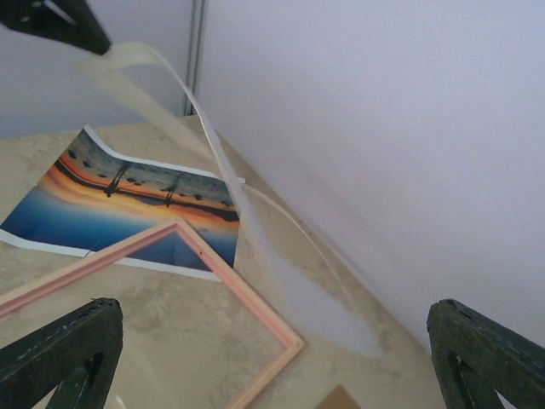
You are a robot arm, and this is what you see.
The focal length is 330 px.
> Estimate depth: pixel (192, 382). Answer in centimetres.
approx. 45.9 cm
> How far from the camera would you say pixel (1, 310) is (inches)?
approx. 18.1 in
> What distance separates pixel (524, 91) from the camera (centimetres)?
approx. 38.7 cm
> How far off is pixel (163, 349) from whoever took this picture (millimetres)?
approx. 481 mm
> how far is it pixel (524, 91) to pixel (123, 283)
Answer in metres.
approx. 0.620 m
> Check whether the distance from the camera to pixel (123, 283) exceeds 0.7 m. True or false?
false
